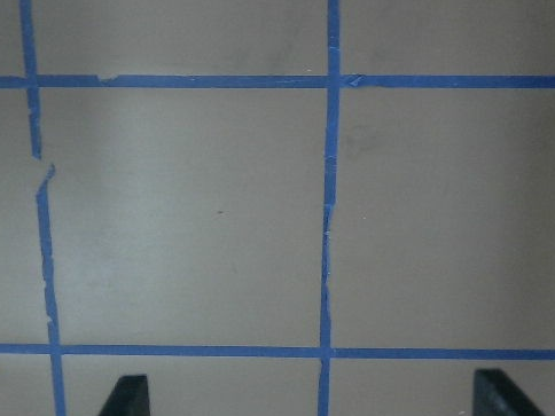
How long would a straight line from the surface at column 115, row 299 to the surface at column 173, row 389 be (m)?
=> 0.098 m.
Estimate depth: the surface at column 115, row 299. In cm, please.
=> 46.4 cm.
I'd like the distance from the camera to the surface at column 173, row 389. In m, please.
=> 0.482 m.
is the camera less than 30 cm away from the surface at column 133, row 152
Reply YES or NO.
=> NO.
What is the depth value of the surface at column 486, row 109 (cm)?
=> 42.8 cm.
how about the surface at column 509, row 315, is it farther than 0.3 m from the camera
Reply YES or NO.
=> YES.
